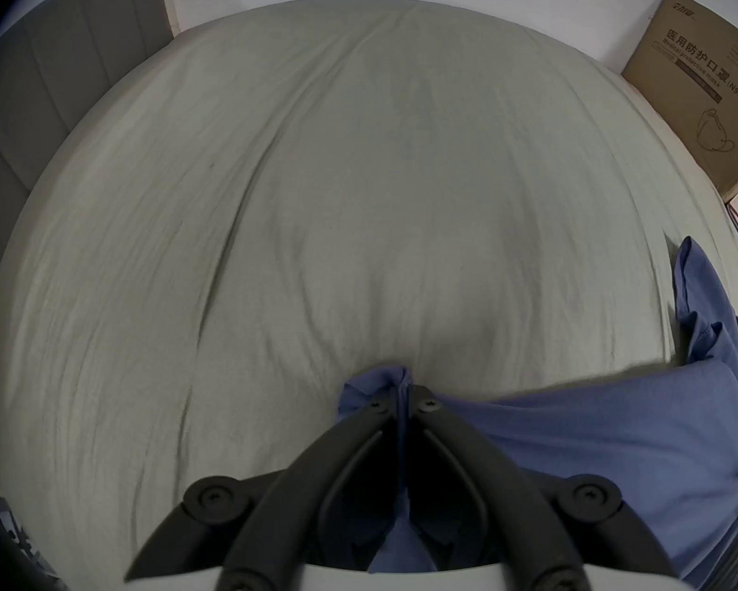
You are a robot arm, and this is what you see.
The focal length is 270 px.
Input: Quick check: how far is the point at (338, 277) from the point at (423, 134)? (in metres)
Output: 0.105 metres.
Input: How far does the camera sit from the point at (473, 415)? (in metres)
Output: 0.092 metres.
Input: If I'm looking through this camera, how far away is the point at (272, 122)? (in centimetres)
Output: 14.4 centimetres.
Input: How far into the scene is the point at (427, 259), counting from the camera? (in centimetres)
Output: 11.0 centimetres.
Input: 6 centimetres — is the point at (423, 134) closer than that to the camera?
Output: No.
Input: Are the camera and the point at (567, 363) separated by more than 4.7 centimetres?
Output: Yes.
